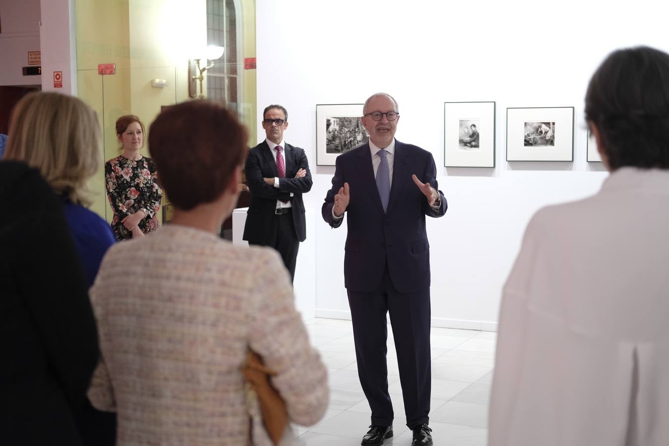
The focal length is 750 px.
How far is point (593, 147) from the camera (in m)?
7.672
